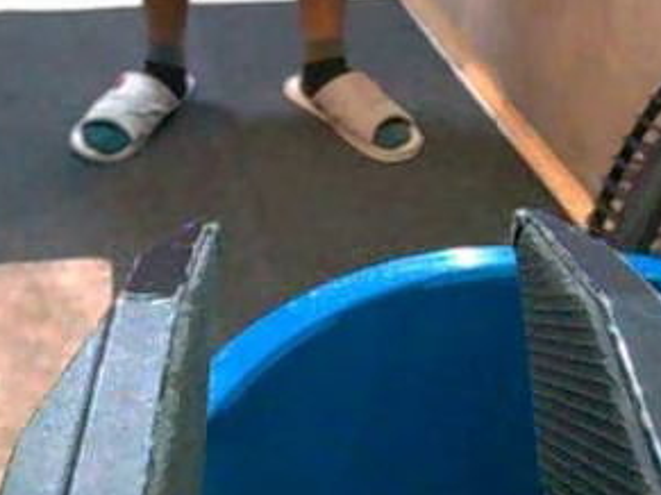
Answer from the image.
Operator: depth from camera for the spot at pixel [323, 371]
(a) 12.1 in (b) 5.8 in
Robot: a
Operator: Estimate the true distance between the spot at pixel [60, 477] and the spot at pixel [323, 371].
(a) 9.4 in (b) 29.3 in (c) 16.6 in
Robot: a
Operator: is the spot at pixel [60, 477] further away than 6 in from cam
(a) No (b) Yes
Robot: a
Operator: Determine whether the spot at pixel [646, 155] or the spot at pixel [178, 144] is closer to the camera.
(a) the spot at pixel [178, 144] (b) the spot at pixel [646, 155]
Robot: b
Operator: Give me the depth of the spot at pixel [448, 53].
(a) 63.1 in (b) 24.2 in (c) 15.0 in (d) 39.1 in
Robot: a
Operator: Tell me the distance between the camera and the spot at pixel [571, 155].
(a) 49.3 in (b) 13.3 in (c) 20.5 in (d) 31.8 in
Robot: a
